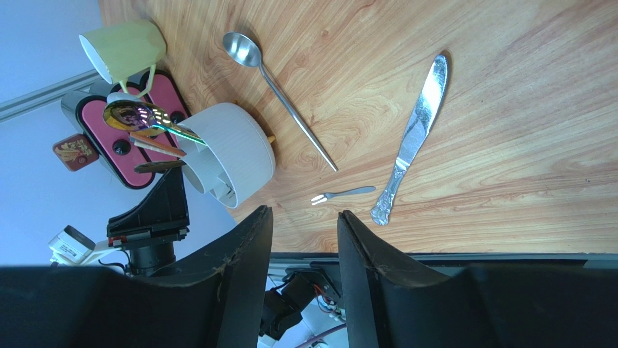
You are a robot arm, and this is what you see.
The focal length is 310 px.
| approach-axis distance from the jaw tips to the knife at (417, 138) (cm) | 12.0 |
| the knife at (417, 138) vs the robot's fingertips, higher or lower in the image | higher |
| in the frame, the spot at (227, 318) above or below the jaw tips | below |
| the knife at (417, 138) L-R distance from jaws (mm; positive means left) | -101 |
